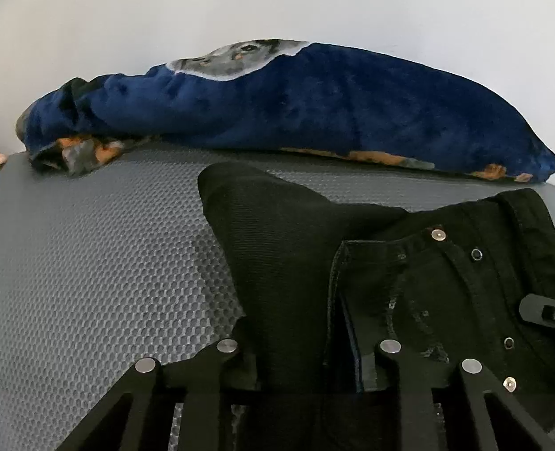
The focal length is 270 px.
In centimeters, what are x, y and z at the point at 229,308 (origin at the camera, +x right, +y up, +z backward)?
(-3.0, -5.0, -15.9)

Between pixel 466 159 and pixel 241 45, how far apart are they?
10.90 inches

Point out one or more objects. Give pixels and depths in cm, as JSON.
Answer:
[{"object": "rolled blue blanket", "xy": [306, 108], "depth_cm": 21.3}, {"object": "grey honeycomb mat", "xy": [84, 277], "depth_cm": 15.6}]

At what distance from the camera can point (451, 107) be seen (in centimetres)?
22.8

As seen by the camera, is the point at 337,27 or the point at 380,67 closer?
the point at 380,67

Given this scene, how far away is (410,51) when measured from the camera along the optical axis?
262mm

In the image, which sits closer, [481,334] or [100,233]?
[481,334]

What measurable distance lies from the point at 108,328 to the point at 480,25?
1.669ft

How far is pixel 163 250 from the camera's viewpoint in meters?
0.180

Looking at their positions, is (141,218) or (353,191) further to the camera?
(353,191)

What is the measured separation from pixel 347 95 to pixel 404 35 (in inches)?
6.08

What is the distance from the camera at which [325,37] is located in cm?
25.5

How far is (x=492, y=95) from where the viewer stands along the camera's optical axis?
0.806ft

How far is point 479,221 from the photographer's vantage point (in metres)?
0.158

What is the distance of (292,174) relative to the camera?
0.250 metres

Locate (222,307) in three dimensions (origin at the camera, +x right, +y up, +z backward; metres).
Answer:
(-0.034, -0.050, -0.159)

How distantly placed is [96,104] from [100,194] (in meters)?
0.087

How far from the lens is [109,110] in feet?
0.669
